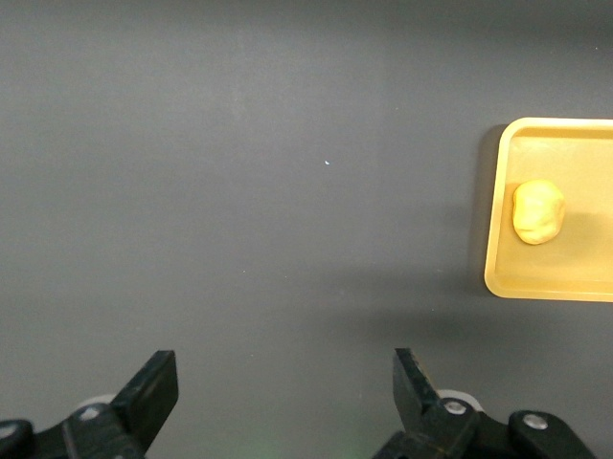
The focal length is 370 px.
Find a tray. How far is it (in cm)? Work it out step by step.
Pixel: (567, 152)
Endpoints: (548, 298), (553, 118)
Apparent size = sqrt((553 - 548)**2 + (298 - 118)**2) = 180 px
Physical size ~ 26.3 cm
Depth = focal length * physical size / apparent size = 370 * 26.3 / 180 = 54.1 cm
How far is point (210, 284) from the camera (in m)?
0.60
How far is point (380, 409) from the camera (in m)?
0.63
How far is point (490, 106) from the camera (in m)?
0.54
